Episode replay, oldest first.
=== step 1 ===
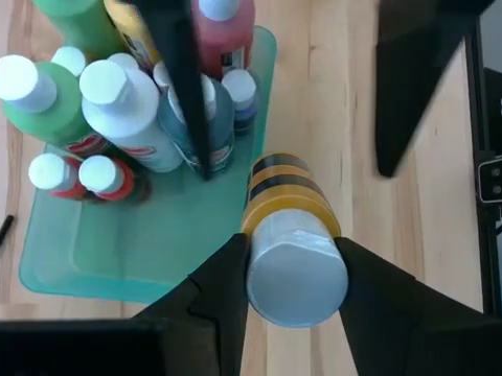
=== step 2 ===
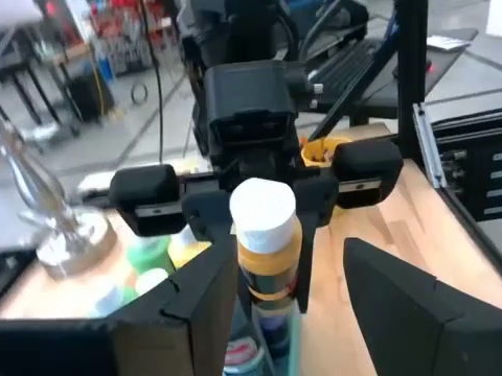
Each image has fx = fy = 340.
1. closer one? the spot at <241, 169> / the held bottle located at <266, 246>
the held bottle located at <266, 246>
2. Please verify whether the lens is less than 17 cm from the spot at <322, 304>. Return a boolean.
false
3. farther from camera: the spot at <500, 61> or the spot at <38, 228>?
the spot at <500, 61>
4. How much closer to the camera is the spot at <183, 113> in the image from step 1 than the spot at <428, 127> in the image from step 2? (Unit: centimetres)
45.6 cm
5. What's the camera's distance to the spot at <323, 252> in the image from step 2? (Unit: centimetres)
48.3 cm
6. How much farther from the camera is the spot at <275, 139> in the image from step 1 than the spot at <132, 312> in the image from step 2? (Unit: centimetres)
30.2 cm
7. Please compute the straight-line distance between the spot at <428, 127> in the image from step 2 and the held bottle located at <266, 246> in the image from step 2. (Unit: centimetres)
54.5 cm
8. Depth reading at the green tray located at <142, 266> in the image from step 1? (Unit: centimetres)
34.1 cm
